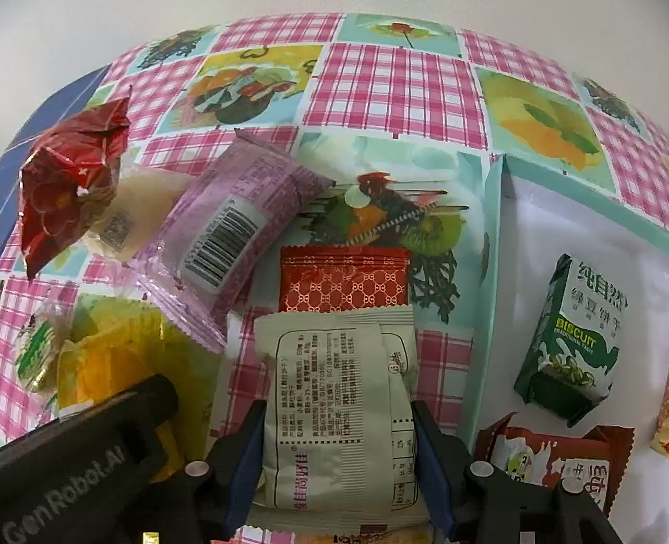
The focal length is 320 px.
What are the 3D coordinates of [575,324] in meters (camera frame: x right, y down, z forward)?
(0.102, 0.018, 0.107)

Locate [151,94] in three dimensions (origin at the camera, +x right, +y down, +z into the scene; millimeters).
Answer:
(-173, -180, 240)

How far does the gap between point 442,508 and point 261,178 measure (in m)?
0.141

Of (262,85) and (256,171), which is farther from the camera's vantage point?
(262,85)

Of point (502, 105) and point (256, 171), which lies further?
point (502, 105)

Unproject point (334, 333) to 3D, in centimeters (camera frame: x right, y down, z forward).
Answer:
(0.0, 2.2, 11.5)

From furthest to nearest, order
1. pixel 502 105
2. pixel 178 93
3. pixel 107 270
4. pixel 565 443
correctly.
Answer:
pixel 178 93
pixel 502 105
pixel 107 270
pixel 565 443

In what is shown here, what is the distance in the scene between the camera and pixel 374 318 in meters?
0.125

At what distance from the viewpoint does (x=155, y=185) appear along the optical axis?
0.148 metres

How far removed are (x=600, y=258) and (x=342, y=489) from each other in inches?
7.52

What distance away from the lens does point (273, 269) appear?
15.6 cm

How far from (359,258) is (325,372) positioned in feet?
0.195

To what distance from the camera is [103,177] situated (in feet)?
0.310

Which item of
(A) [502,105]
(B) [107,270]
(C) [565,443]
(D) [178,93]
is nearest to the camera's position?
(C) [565,443]

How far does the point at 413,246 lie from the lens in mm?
158

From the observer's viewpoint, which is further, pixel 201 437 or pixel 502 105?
pixel 502 105

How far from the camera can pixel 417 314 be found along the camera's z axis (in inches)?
5.60

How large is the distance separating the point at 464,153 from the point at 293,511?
0.206 metres

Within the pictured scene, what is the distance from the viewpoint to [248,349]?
0.139 m

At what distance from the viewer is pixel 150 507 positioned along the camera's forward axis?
5.1cm

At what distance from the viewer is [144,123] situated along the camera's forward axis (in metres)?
0.221

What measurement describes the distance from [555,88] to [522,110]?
0.277 ft

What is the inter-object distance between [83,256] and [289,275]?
0.498ft
